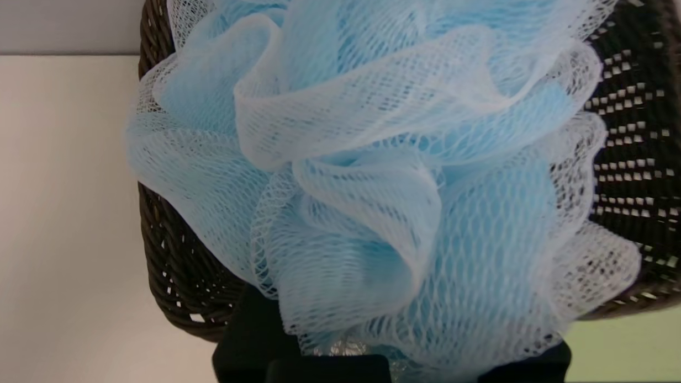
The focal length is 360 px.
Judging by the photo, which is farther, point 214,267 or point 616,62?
point 616,62

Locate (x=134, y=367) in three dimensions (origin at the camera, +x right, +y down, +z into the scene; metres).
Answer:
(-0.150, 0.128, 0.254)

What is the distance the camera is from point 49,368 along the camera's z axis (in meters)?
0.25

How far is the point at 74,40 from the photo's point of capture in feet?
0.94

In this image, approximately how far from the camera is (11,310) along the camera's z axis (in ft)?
0.83

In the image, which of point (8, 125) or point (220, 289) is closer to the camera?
point (220, 289)

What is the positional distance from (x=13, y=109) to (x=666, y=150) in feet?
1.48

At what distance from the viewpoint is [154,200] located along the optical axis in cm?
16.9

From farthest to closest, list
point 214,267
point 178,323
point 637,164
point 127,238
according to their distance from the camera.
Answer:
1. point 127,238
2. point 637,164
3. point 214,267
4. point 178,323

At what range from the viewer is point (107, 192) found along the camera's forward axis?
0.27 m

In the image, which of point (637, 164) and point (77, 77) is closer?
point (637, 164)

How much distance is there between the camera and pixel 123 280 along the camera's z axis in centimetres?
26.2

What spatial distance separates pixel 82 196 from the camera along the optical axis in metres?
0.27

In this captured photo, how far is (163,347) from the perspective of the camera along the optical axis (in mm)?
257

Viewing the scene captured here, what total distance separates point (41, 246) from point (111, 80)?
0.14 metres

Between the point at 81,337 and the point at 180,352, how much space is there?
0.239ft

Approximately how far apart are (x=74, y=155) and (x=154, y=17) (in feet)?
0.52

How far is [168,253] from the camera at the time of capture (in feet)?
0.56

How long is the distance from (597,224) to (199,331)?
25.9 centimetres

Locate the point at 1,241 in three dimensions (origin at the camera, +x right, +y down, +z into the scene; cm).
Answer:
(-25.3, 3.8, 26.0)

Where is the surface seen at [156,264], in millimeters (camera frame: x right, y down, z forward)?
(-88, 35, 168)

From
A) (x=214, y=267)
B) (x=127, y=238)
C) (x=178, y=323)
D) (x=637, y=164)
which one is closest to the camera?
(x=178, y=323)

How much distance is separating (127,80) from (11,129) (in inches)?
3.70
